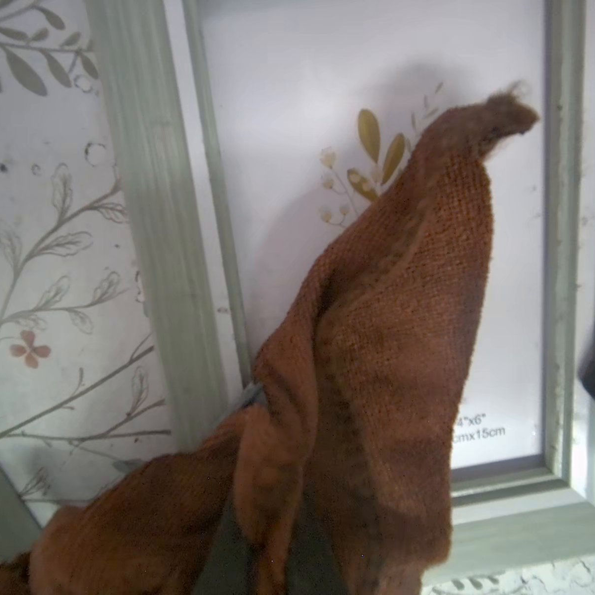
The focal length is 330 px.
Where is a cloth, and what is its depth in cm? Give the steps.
Pixel: (360, 368)
Endpoints: (259, 351), (449, 540)
Apparent size = sqrt((449 - 259)^2 + (540 - 351)^2) = 268 px
True size ≈ 7.3 cm
Depth = focal length * true size / apparent size = 330 * 7.3 / 268 = 9.0 cm
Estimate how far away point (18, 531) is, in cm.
11.3
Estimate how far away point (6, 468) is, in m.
0.11
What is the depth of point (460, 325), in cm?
8.6
